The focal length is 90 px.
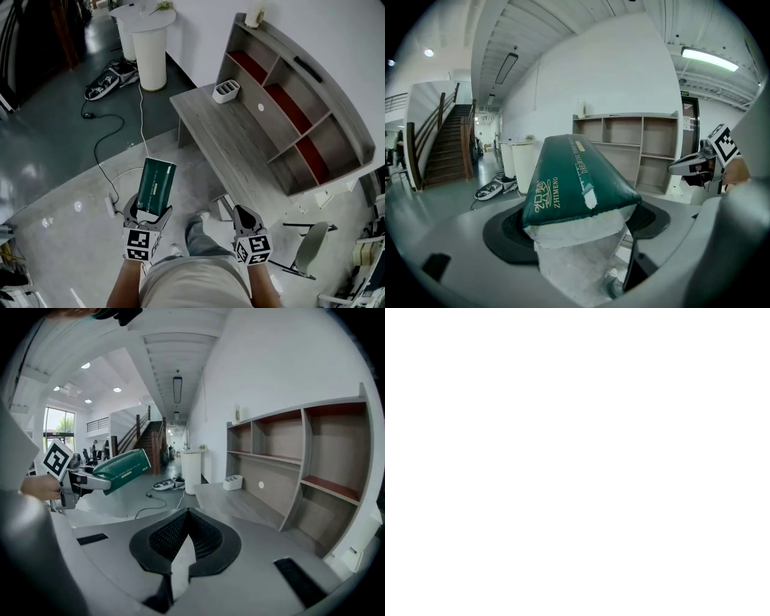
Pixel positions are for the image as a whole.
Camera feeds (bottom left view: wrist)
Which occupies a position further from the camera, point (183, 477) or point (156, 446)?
point (156, 446)

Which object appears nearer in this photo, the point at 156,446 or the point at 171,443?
the point at 156,446

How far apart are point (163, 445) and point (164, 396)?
1847 millimetres

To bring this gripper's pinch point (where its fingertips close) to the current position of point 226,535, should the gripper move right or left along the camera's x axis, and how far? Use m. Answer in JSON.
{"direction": "right", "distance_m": 0.032}

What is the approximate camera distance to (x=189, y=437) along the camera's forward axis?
4.01 metres

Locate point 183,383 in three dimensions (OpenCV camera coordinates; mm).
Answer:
(-219, -2157, 2027)

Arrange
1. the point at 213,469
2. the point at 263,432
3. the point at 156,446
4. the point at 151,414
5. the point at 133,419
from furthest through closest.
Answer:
the point at 151,414 → the point at 133,419 → the point at 156,446 → the point at 213,469 → the point at 263,432

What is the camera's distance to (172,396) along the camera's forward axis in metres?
2.65

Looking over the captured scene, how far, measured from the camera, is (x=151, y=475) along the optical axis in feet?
8.54

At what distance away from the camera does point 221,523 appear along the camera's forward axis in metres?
0.07

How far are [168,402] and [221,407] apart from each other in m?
2.77

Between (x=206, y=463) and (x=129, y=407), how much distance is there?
13.149 feet

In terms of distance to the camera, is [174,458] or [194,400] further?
[174,458]

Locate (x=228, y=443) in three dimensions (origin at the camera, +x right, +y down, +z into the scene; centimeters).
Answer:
(34.2, -16.9, 81.0)

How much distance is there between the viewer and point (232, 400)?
2.712ft

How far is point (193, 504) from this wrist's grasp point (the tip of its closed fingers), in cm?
129.3

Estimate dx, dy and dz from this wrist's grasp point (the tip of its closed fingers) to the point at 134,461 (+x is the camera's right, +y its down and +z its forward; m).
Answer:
(-0.171, -0.053, 0.150)

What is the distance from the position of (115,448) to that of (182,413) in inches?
127.27

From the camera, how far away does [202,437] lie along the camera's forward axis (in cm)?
208.9

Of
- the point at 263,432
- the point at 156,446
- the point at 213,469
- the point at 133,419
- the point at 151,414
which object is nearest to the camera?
the point at 263,432

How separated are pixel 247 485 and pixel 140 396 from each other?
4533 mm

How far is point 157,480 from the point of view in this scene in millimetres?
2160

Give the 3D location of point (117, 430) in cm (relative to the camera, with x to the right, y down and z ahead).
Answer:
(-264.5, -111.8, 262.7)

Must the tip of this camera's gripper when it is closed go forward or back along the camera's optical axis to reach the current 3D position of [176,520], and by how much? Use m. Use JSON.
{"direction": "back", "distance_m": 0.027}

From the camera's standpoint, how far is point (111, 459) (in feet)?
0.72

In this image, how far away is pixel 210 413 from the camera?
57.85 inches

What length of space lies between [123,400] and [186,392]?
2743mm
